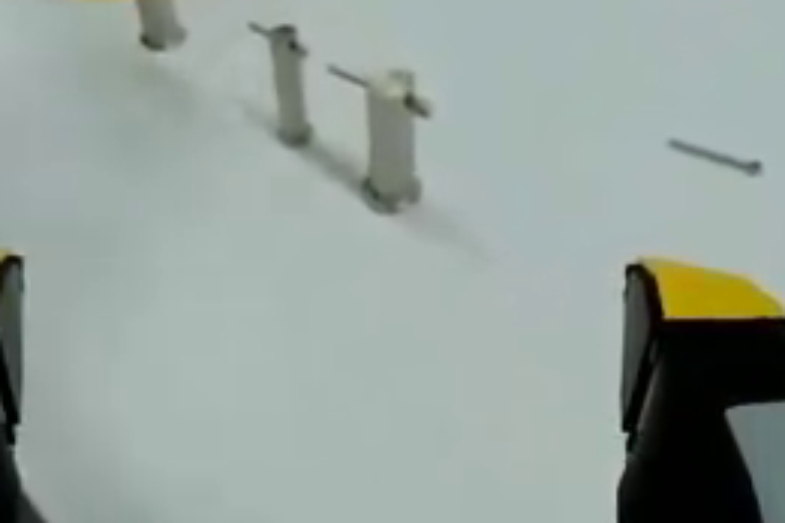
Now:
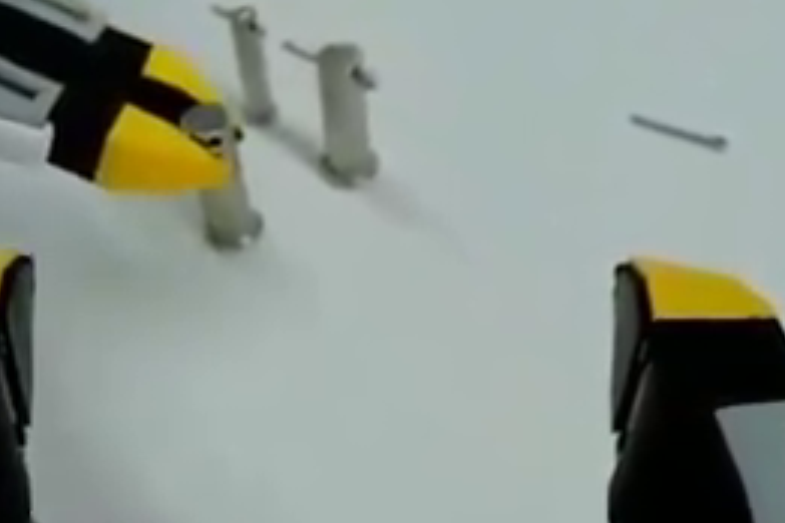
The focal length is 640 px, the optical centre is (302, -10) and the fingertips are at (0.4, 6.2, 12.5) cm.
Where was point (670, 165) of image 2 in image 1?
[703, 187]
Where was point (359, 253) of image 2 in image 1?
[390, 271]
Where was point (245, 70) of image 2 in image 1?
[282, 89]
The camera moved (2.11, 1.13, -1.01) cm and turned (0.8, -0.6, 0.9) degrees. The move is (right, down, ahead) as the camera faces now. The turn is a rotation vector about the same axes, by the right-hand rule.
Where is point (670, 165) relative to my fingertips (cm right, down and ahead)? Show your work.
Match in image 1: (703, 187)
Lens distortion: too large to triangulate
Estimated depth ≈ 25.4 cm
Right of the camera ≈ 17.1 cm
Down from the camera ≈ 8.2 cm
From the fingertips = (right, down, depth) − fingertips = (17.1, 8.2, 25.4) − (0.4, 6.2, 12.5) = (16.7, 2.0, 12.9) cm
If I closed now, would that point be between the fingertips? no
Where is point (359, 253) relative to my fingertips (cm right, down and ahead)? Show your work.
Match in image 1: (390, 271)
Lens distortion: too large to triangulate
Estimated depth ≈ 24.2 cm
Right of the camera ≈ 2.3 cm
Down from the camera ≈ 10.6 cm
From the fingertips = (right, down, depth) − fingertips = (2.3, 10.6, 24.2) − (0.4, 6.2, 12.5) = (1.9, 4.4, 11.7) cm
If I closed now, would that point be between the fingertips? no
